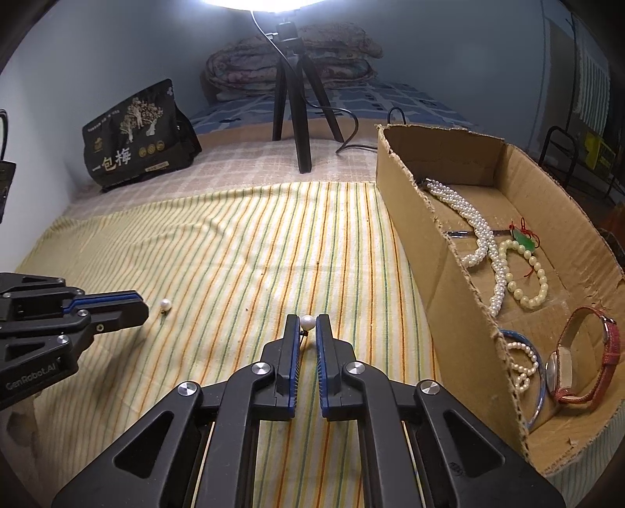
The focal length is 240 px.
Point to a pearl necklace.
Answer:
[479,231]

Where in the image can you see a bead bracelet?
(527, 274)

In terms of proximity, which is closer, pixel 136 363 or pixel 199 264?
pixel 136 363

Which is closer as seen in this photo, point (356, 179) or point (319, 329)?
point (319, 329)

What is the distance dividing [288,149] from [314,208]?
0.527ft

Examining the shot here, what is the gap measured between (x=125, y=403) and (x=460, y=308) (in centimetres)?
19.7

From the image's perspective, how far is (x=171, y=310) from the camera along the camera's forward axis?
15.1cm

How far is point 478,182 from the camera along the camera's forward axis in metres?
0.215

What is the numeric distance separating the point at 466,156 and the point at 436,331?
19.9 centimetres

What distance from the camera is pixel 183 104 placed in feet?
2.369

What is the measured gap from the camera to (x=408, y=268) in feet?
0.517

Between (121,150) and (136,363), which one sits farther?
(121,150)

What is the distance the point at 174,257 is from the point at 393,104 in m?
0.729

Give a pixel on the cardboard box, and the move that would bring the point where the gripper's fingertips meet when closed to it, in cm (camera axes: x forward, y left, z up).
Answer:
(449, 274), offset (-3.7, -6.1, 3.0)

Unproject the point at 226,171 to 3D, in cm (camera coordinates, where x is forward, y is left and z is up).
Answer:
(28.9, 10.6, 11.6)

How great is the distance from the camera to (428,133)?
0.616 feet

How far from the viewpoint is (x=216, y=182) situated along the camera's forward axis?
0.886 ft

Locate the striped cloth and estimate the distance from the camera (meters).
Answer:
[234,250], 0.185 meters

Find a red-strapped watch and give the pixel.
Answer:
(574, 364)

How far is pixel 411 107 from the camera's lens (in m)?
0.582

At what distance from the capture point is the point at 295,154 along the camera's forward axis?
308 mm

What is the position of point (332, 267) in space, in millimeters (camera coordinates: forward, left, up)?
(164, -17, -5)
